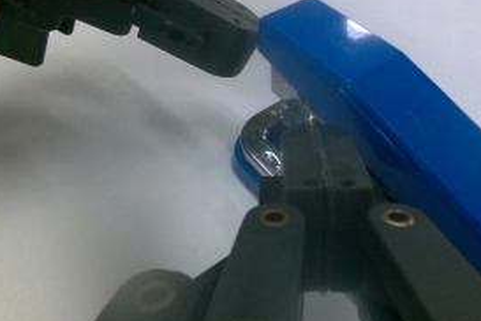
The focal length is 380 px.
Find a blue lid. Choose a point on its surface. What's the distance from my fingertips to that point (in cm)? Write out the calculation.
Where the fingertips would meet: at (308, 154), depth ≈ 11.2 cm
Blue lid: at (423, 133), depth ≈ 9.5 cm
Forward = object depth - fingertip depth = 9.5 - 11.2 = -1.7 cm
Right of the fingertips ≈ 2.7 cm
Down from the fingertips ≈ -0.6 cm
Straight-line distance = √(forward² + right² + down²) = √((-1.7)² + 2.7² + (-0.6)²) = 3.2 cm
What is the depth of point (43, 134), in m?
0.172
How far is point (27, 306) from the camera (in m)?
0.119
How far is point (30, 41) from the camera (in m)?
0.122
